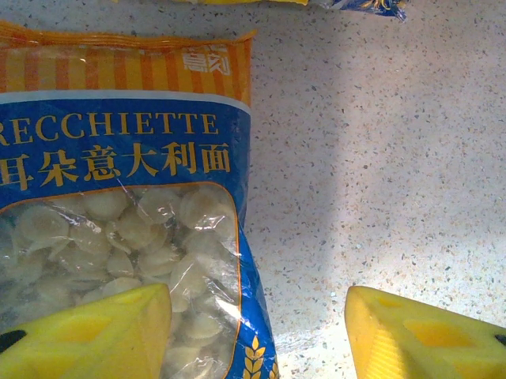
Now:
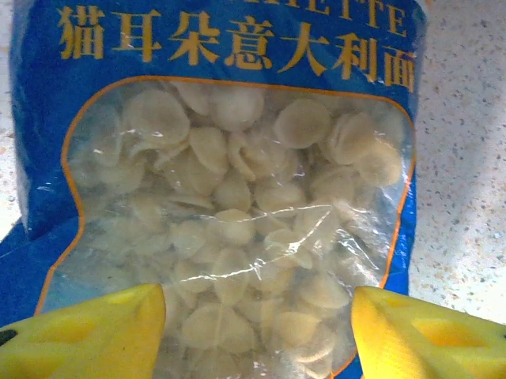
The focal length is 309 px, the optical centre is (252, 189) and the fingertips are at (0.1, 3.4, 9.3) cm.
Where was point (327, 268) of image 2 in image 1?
[196, 308]
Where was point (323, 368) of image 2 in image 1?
out of view
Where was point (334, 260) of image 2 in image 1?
[200, 301]
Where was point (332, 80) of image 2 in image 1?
[164, 177]
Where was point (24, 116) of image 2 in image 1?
out of view
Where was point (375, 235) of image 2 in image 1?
[226, 277]
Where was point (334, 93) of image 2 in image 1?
[167, 185]
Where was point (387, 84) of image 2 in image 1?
[205, 172]
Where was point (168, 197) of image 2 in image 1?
[67, 278]
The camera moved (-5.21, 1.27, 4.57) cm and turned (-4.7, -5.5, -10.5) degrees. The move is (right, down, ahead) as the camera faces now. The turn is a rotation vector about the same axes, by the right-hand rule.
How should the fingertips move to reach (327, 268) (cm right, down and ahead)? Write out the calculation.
Match in image 1: (196, 308)
Lens distortion: small
Without the rotation = (196, 308) rotated by (4.7, 5.5, 10.5) degrees = (210, 269)
Parallax in x = 210 − 327 = -117 px
Pixels from centre = 210 − 252 = -42 px
Depth = (focal length × move right − pixels from centre × move ahead) ÷ parallax = (309 × (-5.21) − (-42) × 4.57) ÷ (-117) = (-1609.89 − (-191.94)) ÷ (-117) = -1417.95 ÷ (-117) = 12.1 cm
Right of the camera = (x − centre x) × depth ÷ focal length = (327 − 252) × 12.1 ÷ 309 = 2.9 cm
Down from the camera = (y − centre y) × depth ÷ focal length = (268 − 189) × 12.1 ÷ 309 = 3.1 cm
From the fingertips = (right, down, depth) − fingertips = (2.9, 3.1, 12.1) − (0.1, 3.4, 9.3) = (2.8, -0.3, 2.8) cm
Between the fingers? no
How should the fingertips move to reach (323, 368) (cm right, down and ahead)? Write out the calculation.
Match in image 1: out of view, so can't triangulate
Depth by eye ≈ 11.8 cm
Right of the camera = (x − centre x) × depth ÷ focal length = (323 − 252) × 11.8 ÷ 309 = 2.7 cm
Down from the camera = (y − centre y) × depth ÷ focal length = (368 − 189) × 11.8 ÷ 309 = 6.8 cm
From the fingertips = (right, down, depth) − fingertips = (2.7, 6.8, 11.8) − (0.1, 3.4, 9.3) = (2.6, 3.4, 2.5) cm
Between the fingers? no
